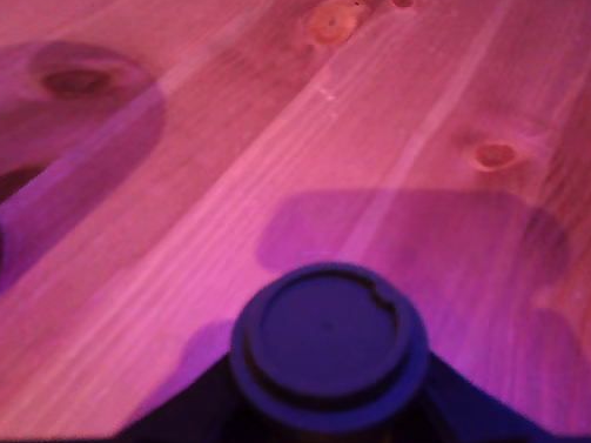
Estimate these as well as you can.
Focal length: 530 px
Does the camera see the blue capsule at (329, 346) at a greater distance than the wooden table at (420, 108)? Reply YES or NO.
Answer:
NO
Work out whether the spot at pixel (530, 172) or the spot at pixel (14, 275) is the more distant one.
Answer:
Given the spot at pixel (530, 172) and the spot at pixel (14, 275), the farther one from the lens is the spot at pixel (530, 172).
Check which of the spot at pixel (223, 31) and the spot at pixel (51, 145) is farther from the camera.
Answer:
In terms of distance to the camera, between the spot at pixel (223, 31) and the spot at pixel (51, 145) the larger belongs to the spot at pixel (223, 31).
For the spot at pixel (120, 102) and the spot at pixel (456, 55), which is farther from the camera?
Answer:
From the camera's viewpoint, the farther of the spot at pixel (120, 102) and the spot at pixel (456, 55) is the spot at pixel (456, 55).
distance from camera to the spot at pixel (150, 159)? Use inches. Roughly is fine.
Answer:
The distance between the lens and the spot at pixel (150, 159) is 7 inches.
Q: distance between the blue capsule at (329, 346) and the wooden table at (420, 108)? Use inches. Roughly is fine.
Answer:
A string stretched from the blue capsule at (329, 346) to the wooden table at (420, 108) would measure 5 inches.
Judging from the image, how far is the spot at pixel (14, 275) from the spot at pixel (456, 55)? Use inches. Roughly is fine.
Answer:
The spot at pixel (14, 275) and the spot at pixel (456, 55) sit about 7 inches from each other.
